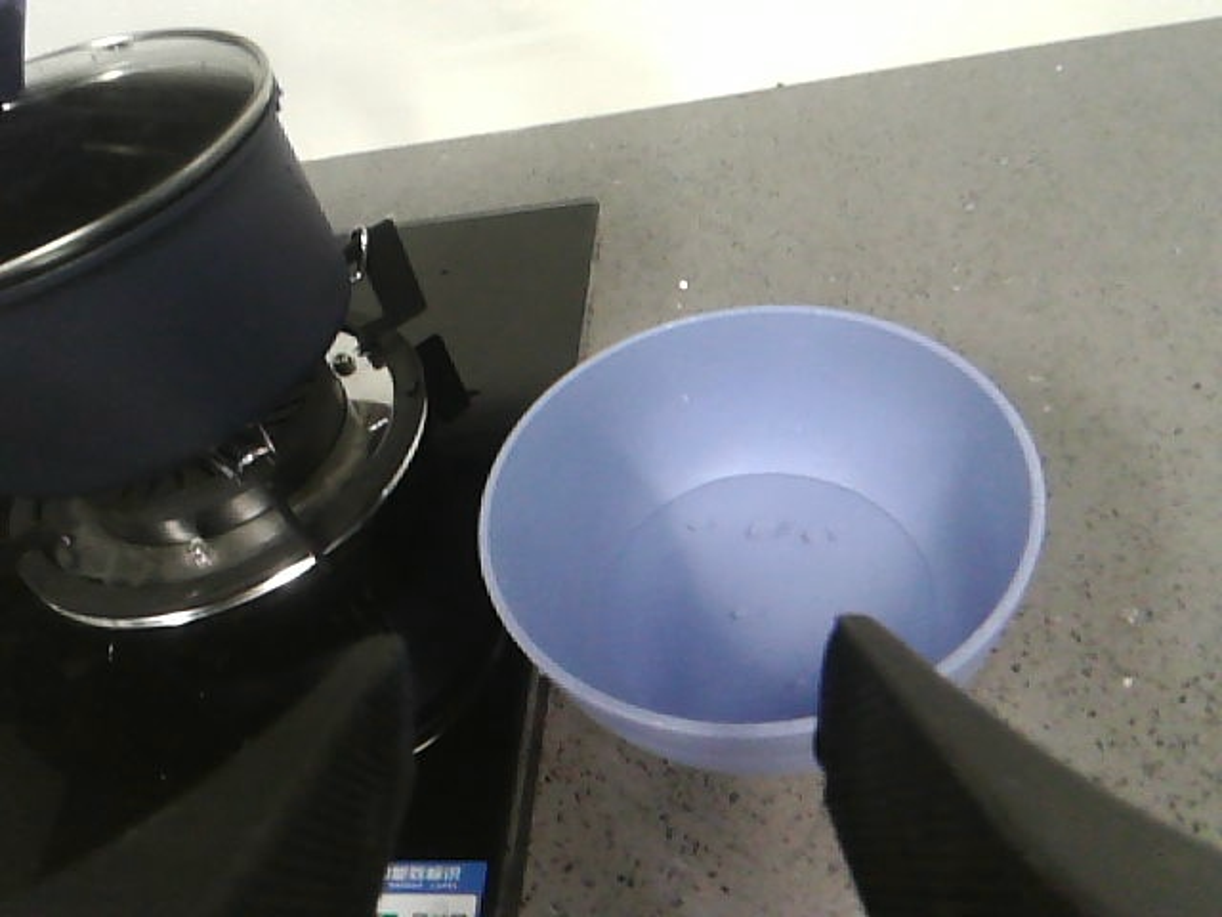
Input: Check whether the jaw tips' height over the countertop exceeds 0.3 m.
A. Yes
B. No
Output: B. No
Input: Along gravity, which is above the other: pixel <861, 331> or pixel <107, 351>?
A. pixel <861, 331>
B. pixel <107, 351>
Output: B. pixel <107, 351>
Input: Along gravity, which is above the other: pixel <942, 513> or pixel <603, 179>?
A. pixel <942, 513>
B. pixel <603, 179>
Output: A. pixel <942, 513>
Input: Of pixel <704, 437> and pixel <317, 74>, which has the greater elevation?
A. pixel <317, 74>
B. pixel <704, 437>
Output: A. pixel <317, 74>
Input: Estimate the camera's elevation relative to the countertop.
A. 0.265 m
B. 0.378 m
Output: A. 0.265 m
